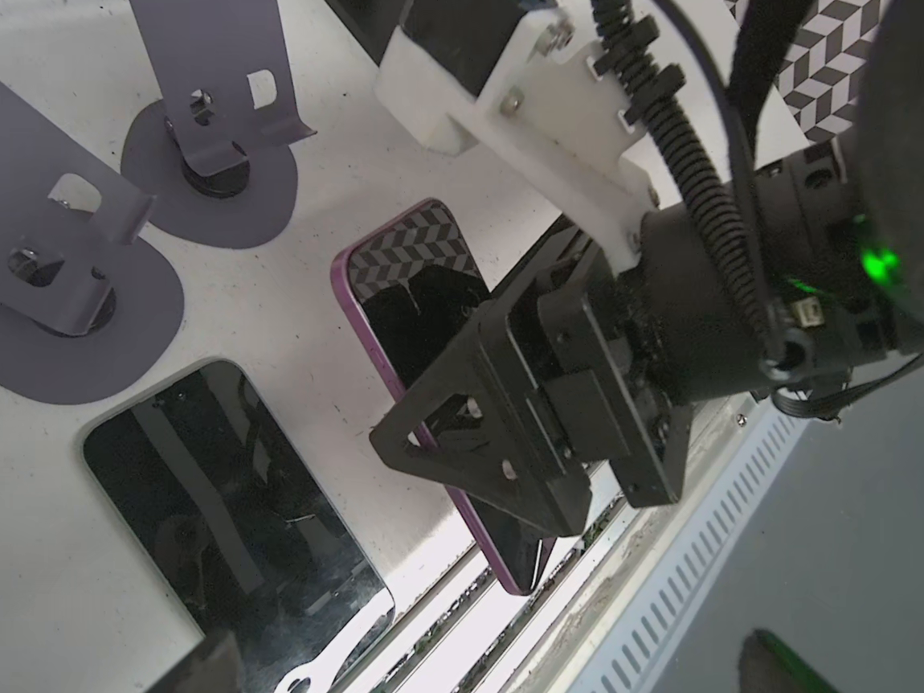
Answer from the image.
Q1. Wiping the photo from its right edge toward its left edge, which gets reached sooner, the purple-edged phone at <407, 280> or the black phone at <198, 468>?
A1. The purple-edged phone.

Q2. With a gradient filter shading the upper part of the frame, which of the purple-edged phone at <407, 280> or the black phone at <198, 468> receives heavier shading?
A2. The purple-edged phone.

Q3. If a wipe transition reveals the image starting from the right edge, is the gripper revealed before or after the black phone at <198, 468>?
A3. Before.

